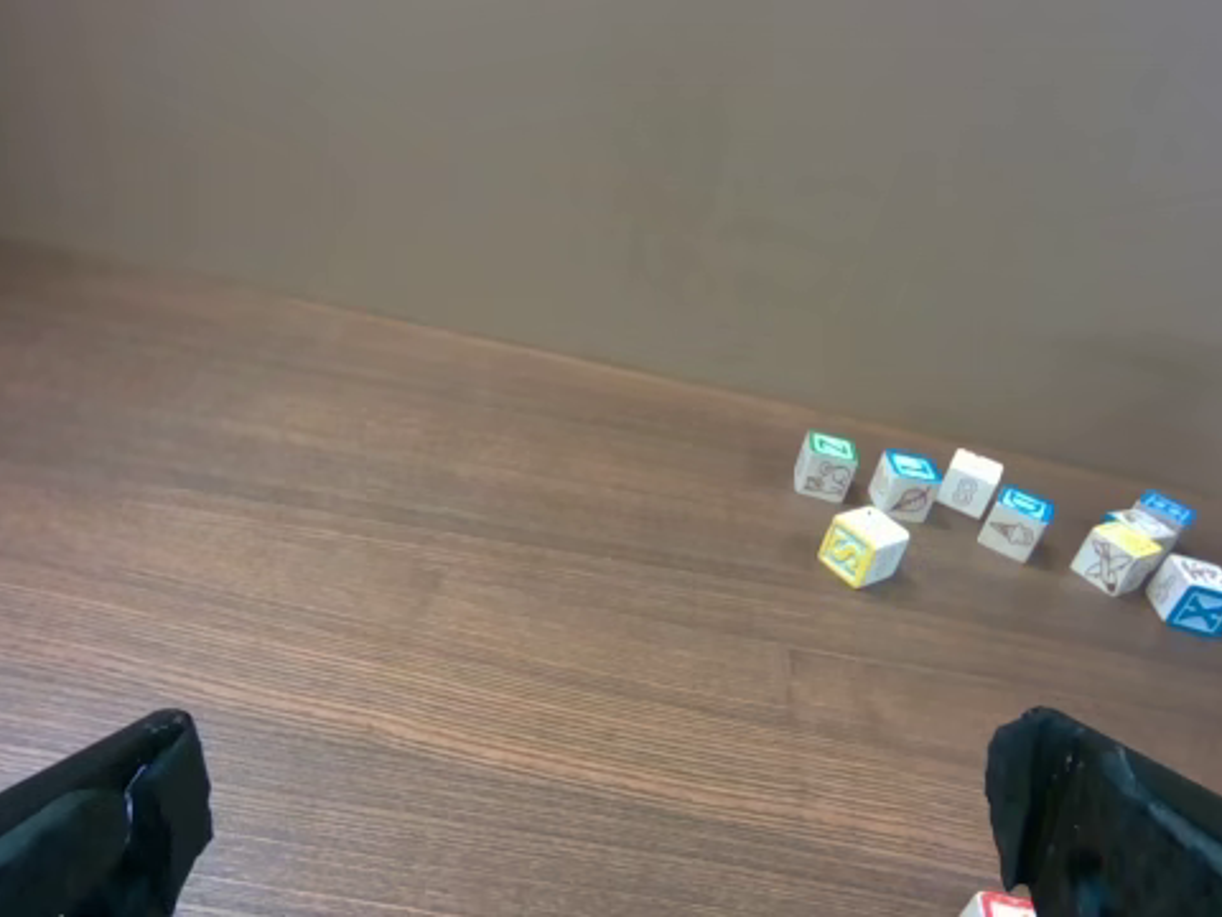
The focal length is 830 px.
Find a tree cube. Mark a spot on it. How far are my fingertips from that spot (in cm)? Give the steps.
Where the fingertips would meet: at (607, 753), depth ≈ 9.5 cm
Tree cube: at (861, 548), depth ≈ 42.8 cm
Ahead = object depth - fingertip depth = 42.8 - 9.5 = 33.3 cm
Right of the fingertips ≈ 12.8 cm
Down from the fingertips ≈ 1.2 cm
Distance = √(ahead² + right² + down²) = √(33.3² + 12.8² + 1.2²) = 35.7 cm
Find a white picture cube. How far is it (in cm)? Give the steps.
Location: (828, 457)
Edge pixels: (817, 498), (835, 437)
Span in the image = √((835 - 817)² + (498 - 437)²) = 64 px
True span ≈ 3.9 cm
Depth = focal length · true span / span in the image = 830 · 3.9 / 64 = 50.6 cm
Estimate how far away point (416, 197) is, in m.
0.58
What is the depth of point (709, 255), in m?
0.58
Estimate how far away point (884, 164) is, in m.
0.54
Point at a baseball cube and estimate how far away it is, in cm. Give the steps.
Location: (1022, 513)
Edge pixels: (1002, 551), (1031, 494)
Span in the image = √((1031 - 1002)² + (551 - 494)²) = 64 px
True span ≈ 3.8 cm
Depth = focal length · true span / span in the image = 830 · 3.8 / 64 = 49.3 cm
